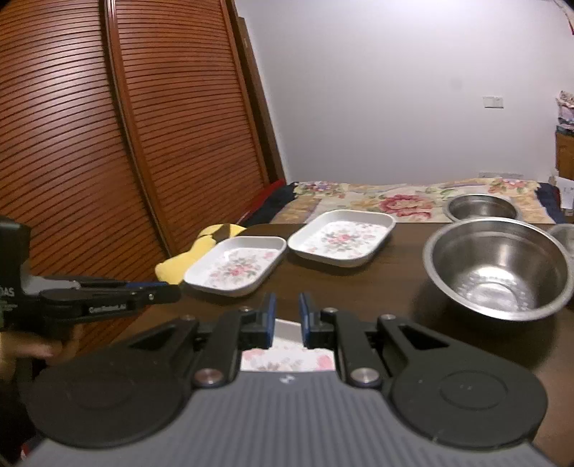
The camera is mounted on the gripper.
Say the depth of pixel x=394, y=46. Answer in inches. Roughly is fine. 59
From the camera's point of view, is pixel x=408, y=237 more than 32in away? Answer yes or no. No
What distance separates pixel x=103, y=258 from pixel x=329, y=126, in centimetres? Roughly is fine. 194
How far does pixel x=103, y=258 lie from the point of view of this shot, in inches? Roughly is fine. 28
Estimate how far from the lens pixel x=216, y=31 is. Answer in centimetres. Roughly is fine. 99
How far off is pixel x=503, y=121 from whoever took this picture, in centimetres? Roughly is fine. 136
